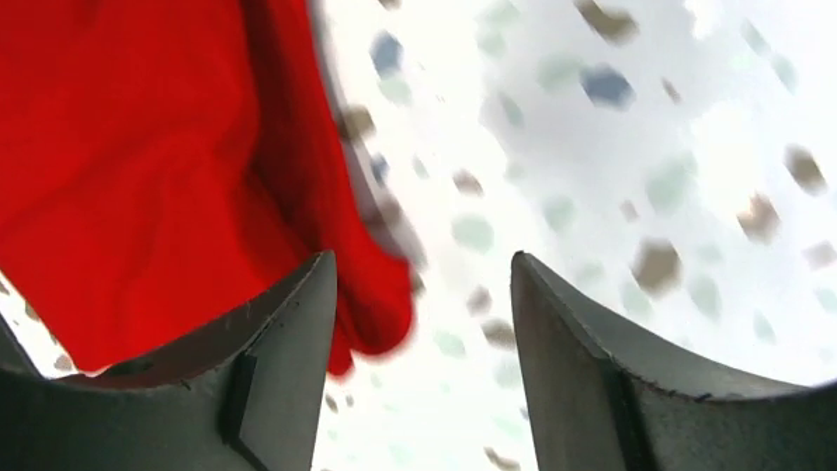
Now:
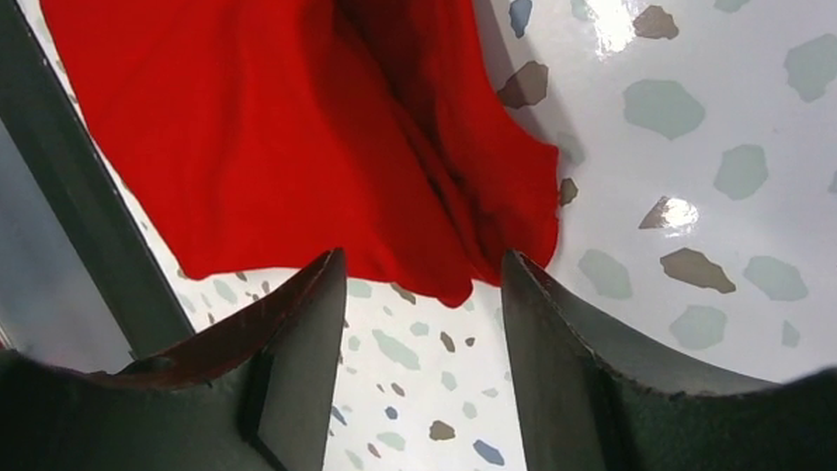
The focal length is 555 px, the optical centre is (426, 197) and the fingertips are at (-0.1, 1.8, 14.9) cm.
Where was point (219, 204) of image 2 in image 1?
[125, 309]
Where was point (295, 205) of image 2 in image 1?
[201, 308]
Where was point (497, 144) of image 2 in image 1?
[368, 262]
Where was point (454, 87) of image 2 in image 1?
[334, 221]
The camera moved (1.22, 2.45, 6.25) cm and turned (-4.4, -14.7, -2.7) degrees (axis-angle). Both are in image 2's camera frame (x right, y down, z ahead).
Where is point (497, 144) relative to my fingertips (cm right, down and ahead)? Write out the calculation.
Same point in image 1: (368, 262)
Lens distortion: small
Without the rotation = (368, 262) rotated by (4.4, 14.7, 2.7) degrees = (509, 220)
Parallax in y = 220 − 144 = 76 px
Pixels from centre = 220 − 197 = 23 px
Depth = (focal length × move down − pixels from centre × move ahead) / parallax = (555 × 2.45 − 23 × 6.25) / 76 = (1359.75 − 143.75) / 76 = 1216 / 76 = 16.0 cm
Right of the camera = (x − centre x) × depth / focal length = (497 − 426) × 16.0 / 555 = 2.0 cm
Down from the camera = (y − centre y) × depth / focal length = (144 − 197) × 16.0 / 555 = -1.5 cm
Offset = (right, down, depth) − fingertips = (2.0, -1.5, 16.0) − (-0.1, 1.8, 14.9) = (2.1, -3.3, 1.1) cm
Would closing now pinch that exact spot? no
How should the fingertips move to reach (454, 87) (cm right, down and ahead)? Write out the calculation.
Same point in image 1: (334, 221)
Lens distortion: small
Without the rotation = (334, 221) rotated by (4.4, 14.7, 2.7) degrees = (477, 177)
Parallax in y = 177 − 87 = 90 px
Pixels from centre = 177 − 197 = -20 px
Depth = (focal length × move down − pixels from centre × move ahead) / parallax = (555 × 2.45 − (-20) × 6.25) / 90 = (1359.75 − (-125)) / 90 = 1484.75 / 90 = 16.5 cm
Right of the camera = (x − centre x) × depth / focal length = (454 − 426) × 16.5 / 555 = 0.8 cm
Down from the camera = (y − centre y) × depth / focal length = (87 − 197) × 16.5 / 555 = -3.3 cm
Offset = (right, down, depth) − fingertips = (0.8, -3.3, 16.5) − (-0.1, 1.8, 14.9) = (0.9, -5.1, 1.6) cm
Would closing now pinch that exact spot? no
